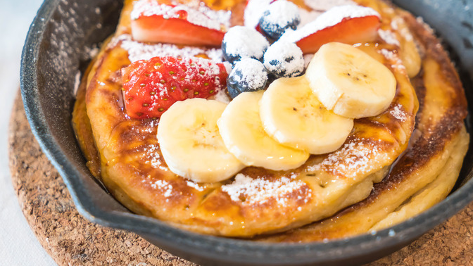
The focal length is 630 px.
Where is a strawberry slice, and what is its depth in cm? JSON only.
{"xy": [168, 83], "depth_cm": 21.1}
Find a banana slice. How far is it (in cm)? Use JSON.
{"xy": [301, 117], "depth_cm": 20.3}
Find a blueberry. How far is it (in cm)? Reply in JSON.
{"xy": [243, 44], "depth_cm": 21.3}
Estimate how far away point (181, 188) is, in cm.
20.0
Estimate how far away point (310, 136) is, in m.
0.199
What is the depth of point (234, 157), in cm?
19.9
